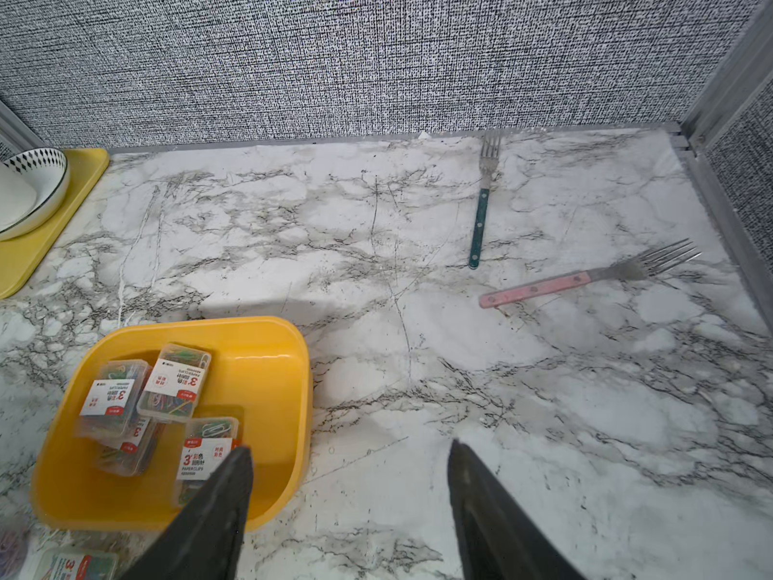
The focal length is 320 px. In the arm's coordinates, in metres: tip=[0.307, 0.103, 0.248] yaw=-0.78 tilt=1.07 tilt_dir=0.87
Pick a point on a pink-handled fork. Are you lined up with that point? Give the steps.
Pink-handled fork: pixel (546, 288)
Spot straight below the gripper: (391, 501)
Offset right in the image ≈ 0.185 m
Offset up in the image ≈ 0.187 m
Image right, in the arm's axes = (cos(yaw), sin(yaw)) = (cos(-0.78), sin(-0.78)) = (0.711, -0.703)
Image up, in the arm's axes = (-sin(yaw), cos(yaw)) = (0.703, 0.711)
Move = offset right × image right + offset up × image up = 0.185 × (0.711, -0.703) + 0.187 × (0.703, 0.711) = (0.263, 0.003) m
New position = tip + move = (0.307, 0.103) + (0.263, 0.003) = (0.570, 0.106) m
Distance to move = √(0.263² + 0.003²) = 0.263 m
Lined up (within 0.02 m)? 0.263 ≥ 0.02, so no
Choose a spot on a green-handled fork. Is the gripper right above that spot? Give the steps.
Green-handled fork: pixel (481, 220)
Spot straight below the gripper: (391, 501)
Offset right in the image ≈ 0.134 m
Offset up in the image ≈ 0.284 m
Image right, in the arm's axes = (cos(yaw), sin(yaw)) = (cos(-0.78), sin(-0.78)) = (0.711, -0.703)
Image up, in the arm's axes = (-sin(yaw), cos(yaw)) = (0.703, 0.711)
Move = offset right × image right + offset up × image up = 0.134 × (0.711, -0.703) + 0.284 × (0.703, 0.711) = (0.295, 0.108) m
New position = tip + move = (0.307, 0.103) + (0.295, 0.108) = (0.602, 0.211) m
Distance to move = √(0.295² + 0.108²) = 0.314 m
Lined up (within 0.02 m)? 0.314 ≥ 0.02, so no
